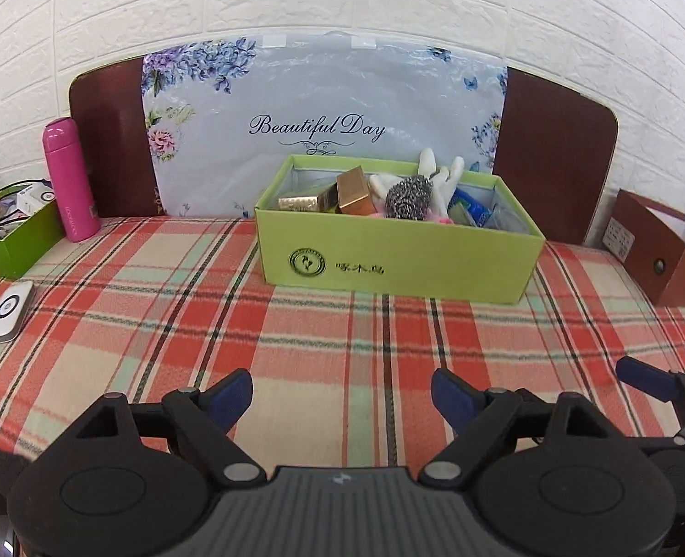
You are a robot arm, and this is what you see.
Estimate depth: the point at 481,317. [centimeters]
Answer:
32.7 centimeters
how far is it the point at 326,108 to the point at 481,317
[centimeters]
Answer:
30.5 centimeters
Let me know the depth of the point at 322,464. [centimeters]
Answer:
20.6 centimeters
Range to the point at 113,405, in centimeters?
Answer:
7.7 centimeters
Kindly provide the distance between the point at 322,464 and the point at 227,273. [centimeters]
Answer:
23.2 centimeters
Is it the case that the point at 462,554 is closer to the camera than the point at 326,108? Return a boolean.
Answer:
true
